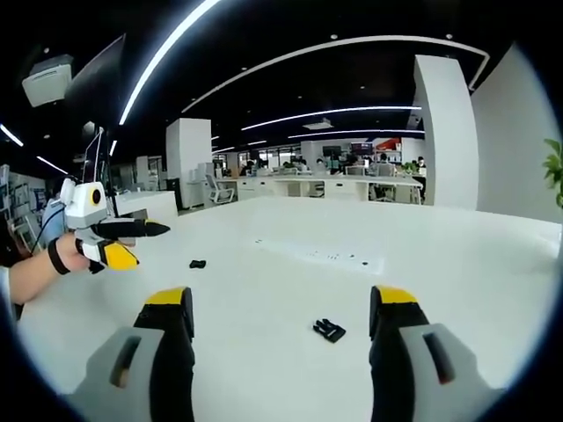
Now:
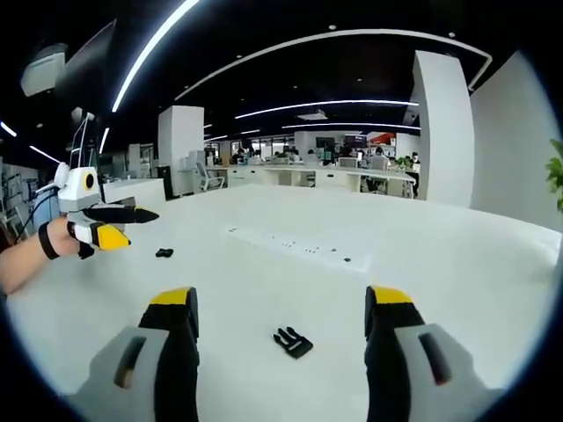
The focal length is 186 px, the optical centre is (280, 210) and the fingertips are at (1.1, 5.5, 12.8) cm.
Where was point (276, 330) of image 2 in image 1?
[314, 322]
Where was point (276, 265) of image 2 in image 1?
[303, 271]
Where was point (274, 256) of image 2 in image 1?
[299, 263]
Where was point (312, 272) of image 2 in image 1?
[335, 276]
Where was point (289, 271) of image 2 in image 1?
[315, 275]
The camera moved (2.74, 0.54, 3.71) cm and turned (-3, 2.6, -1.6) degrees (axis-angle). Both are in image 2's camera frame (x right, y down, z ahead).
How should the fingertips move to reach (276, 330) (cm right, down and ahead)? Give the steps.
Same point in image 1: (314, 322)
Lens distortion: too large to triangulate
Depth by eye ≈ 15.0 cm
Right of the camera ≈ -0.4 cm
Down from the camera ≈ 11.4 cm
Offset = (right, down, depth) − fingertips = (-0.4, 11.4, 15.0) − (1.1, 5.5, 12.8) = (-1.5, 5.9, 2.2) cm
Is that point where the fingertips would close? no
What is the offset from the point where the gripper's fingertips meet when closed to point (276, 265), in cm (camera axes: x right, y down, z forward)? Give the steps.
Same point in image 1: (303, 271)
Lens distortion: small
With the camera's turn undone = (303, 271) rotated by (3, -2.6, 1.6) degrees = (293, 261)
Shift in x = 293 − 276 = 17 px
Pixels from centre = 293 − 280 = 13 px
Depth = (focal length × move right − pixels from centre × move ahead) ÷ shift = (186 × 2.74 − 13 × 3.71) ÷ 17 = (509.64 − 48.23) ÷ 17 = 461.41 ÷ 17 = 27.1 cm
Right of the camera ≈ -0.6 cm
Down from the camera ≈ 8.2 cm
Offset = (right, down, depth) − fingertips = (-0.6, 8.2, 27.1) − (1.1, 5.5, 12.8) = (-1.7, 2.7, 14.3) cm
Is that point where the fingertips would close? no
